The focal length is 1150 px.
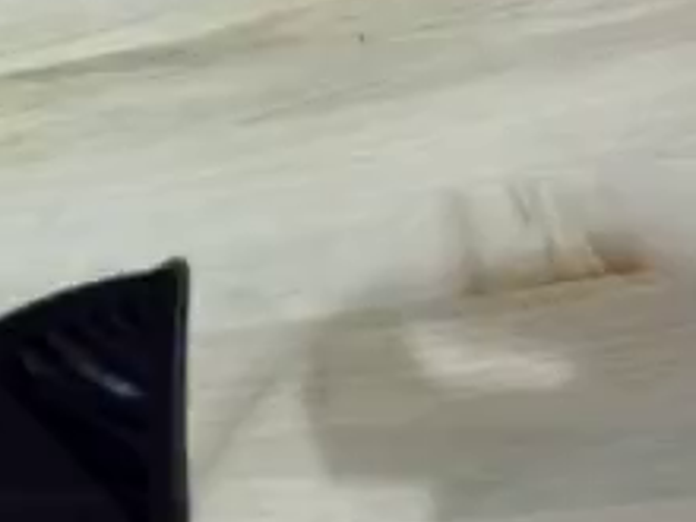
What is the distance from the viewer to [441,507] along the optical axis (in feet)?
1.610

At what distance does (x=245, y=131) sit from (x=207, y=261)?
0.061 meters

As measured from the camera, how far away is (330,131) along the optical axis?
1.685ft

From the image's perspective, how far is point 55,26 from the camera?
1.765 ft

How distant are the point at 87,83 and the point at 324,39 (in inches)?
4.49

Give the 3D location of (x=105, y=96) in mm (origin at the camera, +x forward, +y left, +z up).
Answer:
(530, 114, 77)

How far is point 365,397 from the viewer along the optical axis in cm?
50.0

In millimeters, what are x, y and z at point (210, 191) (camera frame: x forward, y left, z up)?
(518, 63, 32)

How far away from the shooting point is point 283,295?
20.03 inches

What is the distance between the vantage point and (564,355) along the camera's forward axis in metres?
0.490

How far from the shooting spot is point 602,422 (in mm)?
485

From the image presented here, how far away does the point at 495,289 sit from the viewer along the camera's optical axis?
0.496 metres

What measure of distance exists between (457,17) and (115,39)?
0.518ft

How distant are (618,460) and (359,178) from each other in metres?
0.157

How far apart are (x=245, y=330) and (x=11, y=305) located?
0.378 ft

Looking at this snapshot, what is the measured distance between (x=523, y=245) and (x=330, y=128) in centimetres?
9.7

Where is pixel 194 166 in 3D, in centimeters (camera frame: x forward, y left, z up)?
(52.0, 7.0, 4.3)

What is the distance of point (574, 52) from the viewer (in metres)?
0.502
